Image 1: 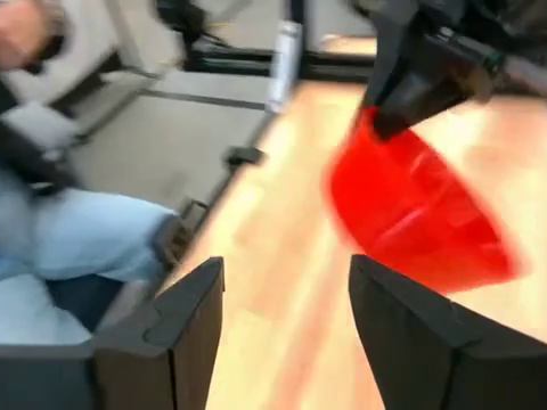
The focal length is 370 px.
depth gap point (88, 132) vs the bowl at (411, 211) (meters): 2.04
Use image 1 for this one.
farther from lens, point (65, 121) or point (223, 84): point (223, 84)
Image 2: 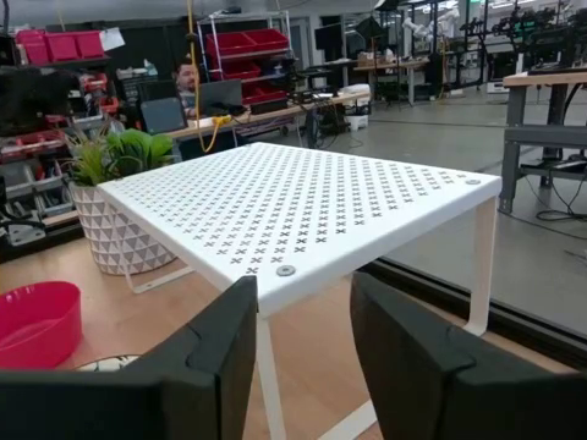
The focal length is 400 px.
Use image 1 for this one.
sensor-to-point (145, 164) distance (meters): 1.92
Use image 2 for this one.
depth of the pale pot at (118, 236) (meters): 0.48
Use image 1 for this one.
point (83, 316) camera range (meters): 0.75
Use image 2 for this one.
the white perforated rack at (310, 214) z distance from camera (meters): 0.26
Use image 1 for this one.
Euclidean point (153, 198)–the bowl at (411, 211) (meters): 1.67
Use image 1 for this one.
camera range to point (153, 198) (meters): 1.73
